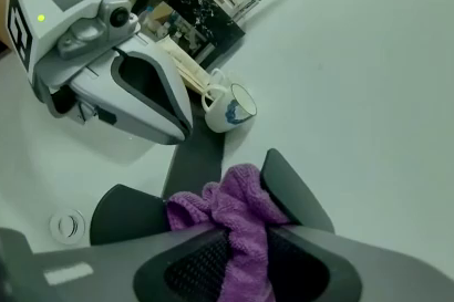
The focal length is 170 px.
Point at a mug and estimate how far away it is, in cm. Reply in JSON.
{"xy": [233, 106], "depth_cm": 30.0}
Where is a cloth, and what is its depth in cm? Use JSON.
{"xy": [237, 202], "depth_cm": 10.2}
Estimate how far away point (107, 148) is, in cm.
27.9
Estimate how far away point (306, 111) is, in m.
0.26
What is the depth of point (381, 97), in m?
0.18
